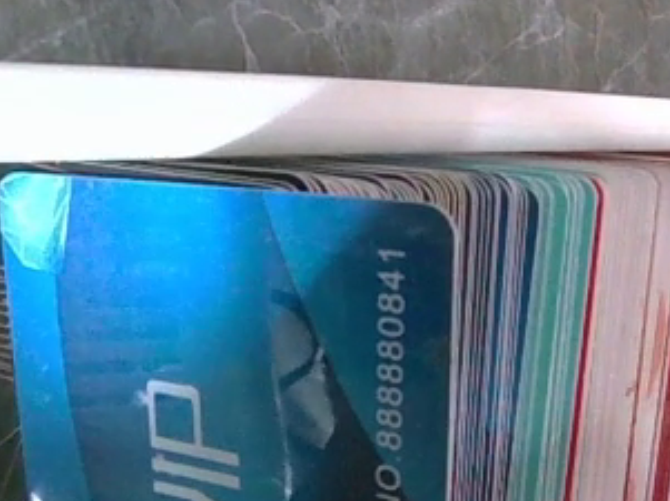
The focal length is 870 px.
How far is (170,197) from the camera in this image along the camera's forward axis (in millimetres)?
86

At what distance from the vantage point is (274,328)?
0.276 feet

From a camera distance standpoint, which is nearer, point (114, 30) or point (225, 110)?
point (225, 110)

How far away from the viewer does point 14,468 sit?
0.11 meters

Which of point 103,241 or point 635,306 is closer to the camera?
point 103,241

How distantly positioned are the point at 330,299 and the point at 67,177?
0.03 m

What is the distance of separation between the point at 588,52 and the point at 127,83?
0.13 metres

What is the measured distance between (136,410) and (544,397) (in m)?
0.05

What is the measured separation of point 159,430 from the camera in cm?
9.4

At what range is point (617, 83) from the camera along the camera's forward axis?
0.20 m

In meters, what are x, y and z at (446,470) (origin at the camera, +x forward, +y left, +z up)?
(0.079, -0.010, -0.020)

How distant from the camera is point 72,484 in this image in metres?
0.10

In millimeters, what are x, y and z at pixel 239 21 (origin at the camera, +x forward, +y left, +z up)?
(135, 15, 35)

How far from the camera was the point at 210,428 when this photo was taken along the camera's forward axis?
9.1cm

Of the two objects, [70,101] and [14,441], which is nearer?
[70,101]

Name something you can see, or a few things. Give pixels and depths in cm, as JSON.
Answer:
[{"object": "blue VIP card", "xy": [225, 370], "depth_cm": 8.8}]

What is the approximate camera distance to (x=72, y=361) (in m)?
0.10
